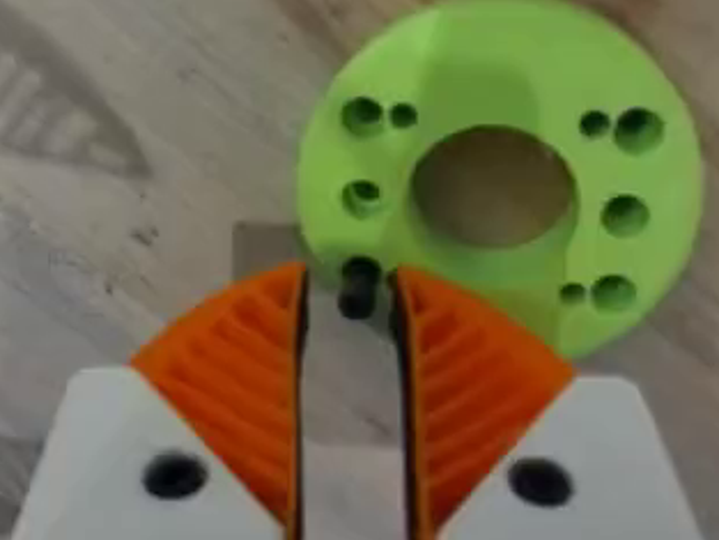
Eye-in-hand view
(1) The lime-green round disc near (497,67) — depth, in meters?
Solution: The z-distance from the camera to the lime-green round disc near (497,67) is 0.183 meters.
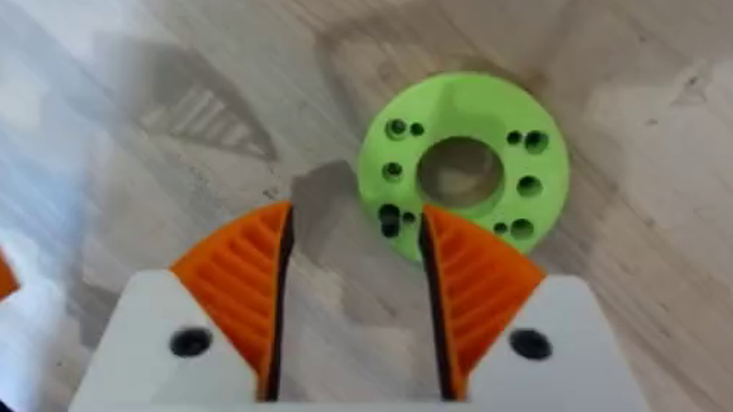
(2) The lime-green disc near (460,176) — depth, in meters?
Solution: The z-distance from the camera to the lime-green disc near (460,176) is 0.249 meters.
